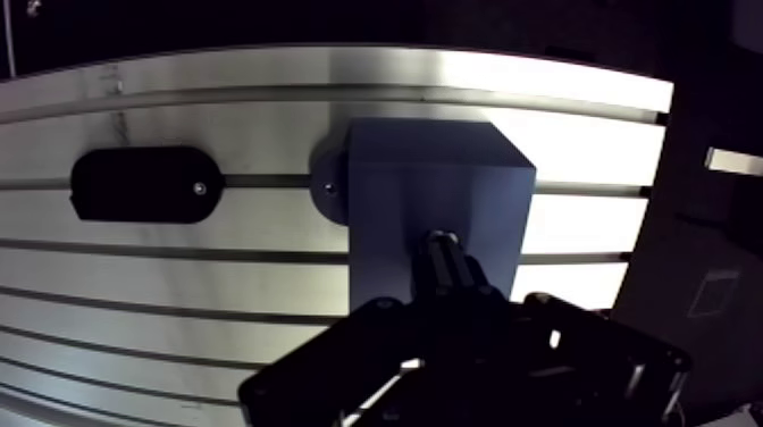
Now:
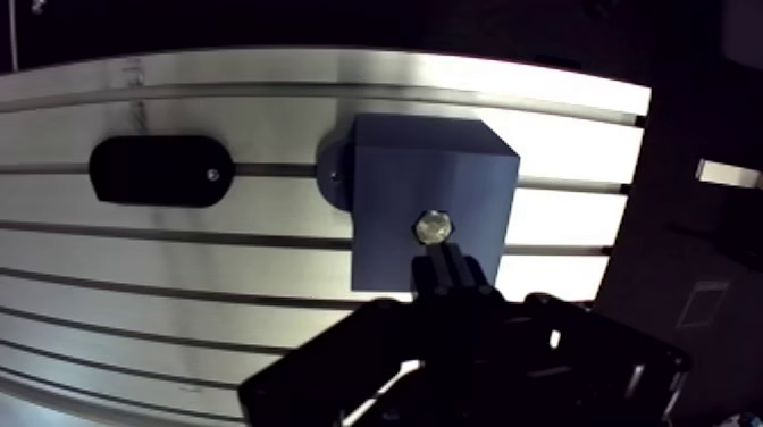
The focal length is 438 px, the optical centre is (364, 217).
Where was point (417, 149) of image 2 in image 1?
[420, 161]
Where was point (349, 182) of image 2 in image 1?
[344, 194]
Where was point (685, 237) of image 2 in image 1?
[695, 227]
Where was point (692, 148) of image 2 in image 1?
[701, 136]
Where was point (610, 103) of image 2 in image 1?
[632, 101]
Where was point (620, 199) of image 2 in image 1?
[640, 202]
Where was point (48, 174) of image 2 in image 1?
[31, 190]
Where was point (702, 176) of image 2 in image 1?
[711, 165]
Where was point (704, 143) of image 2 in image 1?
[713, 132]
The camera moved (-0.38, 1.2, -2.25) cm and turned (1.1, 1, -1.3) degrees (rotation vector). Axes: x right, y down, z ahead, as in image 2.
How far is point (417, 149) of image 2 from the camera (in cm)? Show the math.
Same point in image 1: (420, 161)
Lens distortion: small
Corrected for the turn = (420, 161) rotated by (-1.1, -1, 1.3) degrees = (413, 171)
Shift in y = 171 - 149 = 22 px
Pixels from centre = 171 - 217 = -46 px
Depth = (focal length × move down - pixels from centre × move ahead) / shift = (438 × 1.2 - (-46) × (-2.25)) / 22 = (525.6 - 103.5) / 22 = 422.1 / 22 = 19.2 cm
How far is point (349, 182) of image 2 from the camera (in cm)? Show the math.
Same point in image 1: (344, 194)
Lens distortion: small
Corrected for the turn = (344, 194) rotated by (-1.1, -1, 1.3) degrees = (337, 202)
Shift in y = 202 - 182 = 20 px
Pixels from centre = 202 - 217 = -15 px
Depth = (focal length × move down - pixels from centre × move ahead) / shift = (438 × 1.2 - (-15) × (-2.25)) / 20 = (525.6 - 33.75) / 20 = 491.85 / 20 = 24.6 cm
